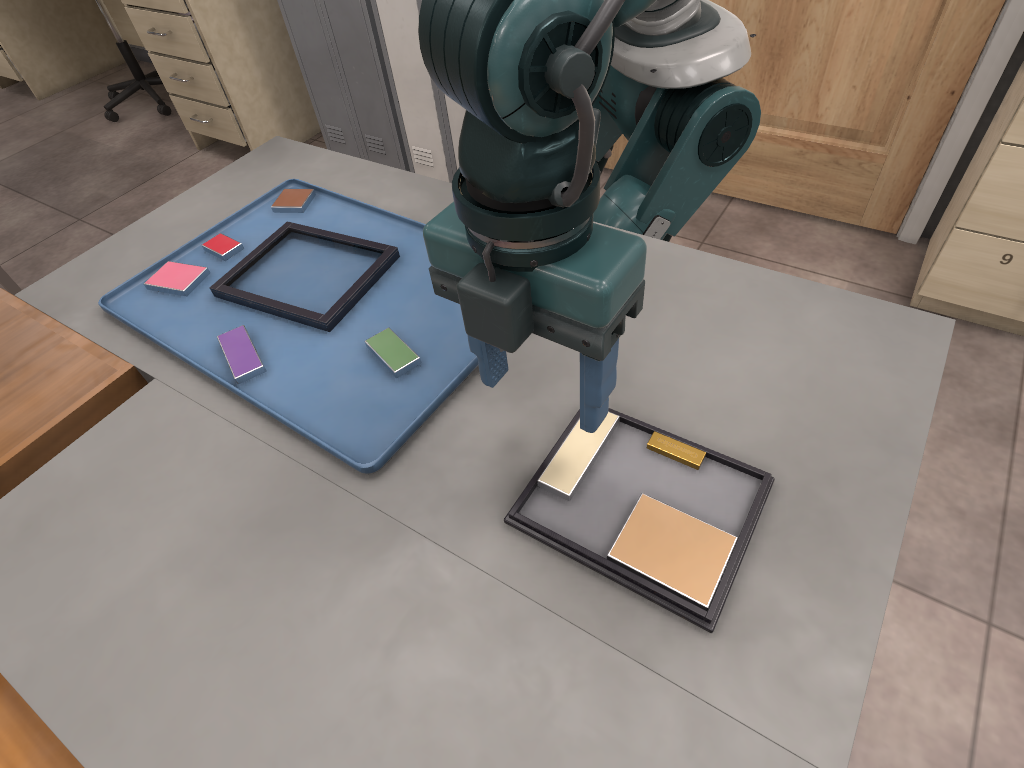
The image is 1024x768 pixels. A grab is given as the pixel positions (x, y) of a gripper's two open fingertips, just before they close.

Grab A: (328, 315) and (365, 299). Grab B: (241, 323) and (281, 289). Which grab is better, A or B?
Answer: B

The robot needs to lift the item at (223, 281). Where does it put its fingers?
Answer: [[257, 327], [287, 294]]

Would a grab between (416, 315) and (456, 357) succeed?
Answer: No

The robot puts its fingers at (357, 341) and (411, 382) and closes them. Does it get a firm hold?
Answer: Yes

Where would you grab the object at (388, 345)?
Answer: [[369, 368], [416, 340]]

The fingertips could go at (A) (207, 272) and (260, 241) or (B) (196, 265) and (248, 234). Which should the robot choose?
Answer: B

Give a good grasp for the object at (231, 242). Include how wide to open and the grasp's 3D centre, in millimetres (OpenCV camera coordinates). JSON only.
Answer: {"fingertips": [[205, 261], [241, 237]], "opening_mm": 47, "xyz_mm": [-310, -145, 641]}

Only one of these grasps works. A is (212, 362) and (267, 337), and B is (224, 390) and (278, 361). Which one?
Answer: A

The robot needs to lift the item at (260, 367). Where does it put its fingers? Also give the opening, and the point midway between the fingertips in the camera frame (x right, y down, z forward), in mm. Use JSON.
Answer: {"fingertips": [[215, 367], [269, 343]], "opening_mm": 48, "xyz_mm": [-238, -26, 528]}

